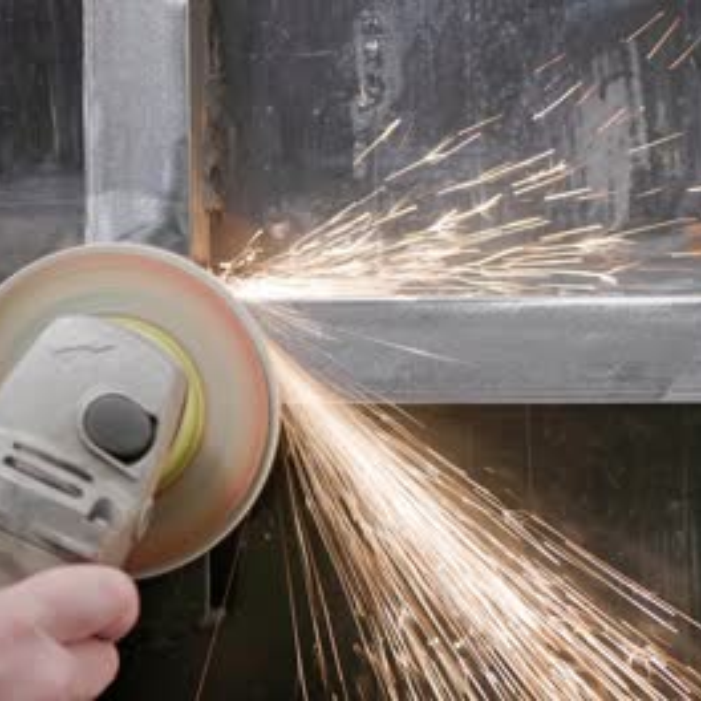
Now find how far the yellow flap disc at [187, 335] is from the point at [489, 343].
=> About 0.120 m
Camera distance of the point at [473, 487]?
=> About 0.860 m
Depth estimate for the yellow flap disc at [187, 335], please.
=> About 0.760 m
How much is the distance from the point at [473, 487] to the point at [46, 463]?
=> About 0.219 m
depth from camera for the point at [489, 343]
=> About 0.794 m
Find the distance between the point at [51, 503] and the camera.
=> About 0.696 m
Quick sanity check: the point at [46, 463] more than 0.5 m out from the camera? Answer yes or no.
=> Yes
